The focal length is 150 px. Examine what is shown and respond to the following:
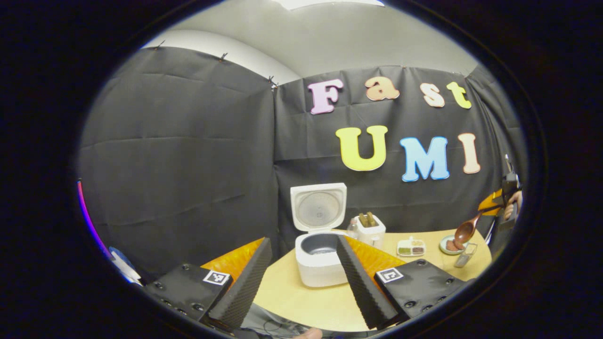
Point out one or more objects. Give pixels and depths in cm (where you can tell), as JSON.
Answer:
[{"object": "divided tray", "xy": [411, 247], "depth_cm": 54.6}, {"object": "rice cooker", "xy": [320, 256], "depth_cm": 44.6}, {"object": "table", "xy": [291, 296]}, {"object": "white toaster", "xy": [370, 230], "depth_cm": 63.1}]

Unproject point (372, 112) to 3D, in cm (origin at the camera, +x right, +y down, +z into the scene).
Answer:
(50.0, -48.3, 91.3)

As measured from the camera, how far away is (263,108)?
1.169 metres

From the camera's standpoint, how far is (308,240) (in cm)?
64.9

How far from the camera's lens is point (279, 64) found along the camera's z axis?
2047mm

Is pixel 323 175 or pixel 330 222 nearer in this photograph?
pixel 330 222

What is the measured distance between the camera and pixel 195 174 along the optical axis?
66.9cm

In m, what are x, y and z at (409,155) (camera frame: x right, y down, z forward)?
(0.704, -0.126, 0.806)

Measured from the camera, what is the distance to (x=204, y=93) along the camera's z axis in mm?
678

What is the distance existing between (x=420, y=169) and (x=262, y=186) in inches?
45.21

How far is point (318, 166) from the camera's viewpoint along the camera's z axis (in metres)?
1.106

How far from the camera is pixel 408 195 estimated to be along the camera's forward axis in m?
0.812

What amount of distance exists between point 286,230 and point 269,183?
50.8cm

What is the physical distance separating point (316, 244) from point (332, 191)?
12.35 inches

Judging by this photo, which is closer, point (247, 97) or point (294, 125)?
point (247, 97)

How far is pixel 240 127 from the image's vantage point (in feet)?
3.150

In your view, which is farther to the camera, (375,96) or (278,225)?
(278,225)

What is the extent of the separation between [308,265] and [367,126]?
982 mm
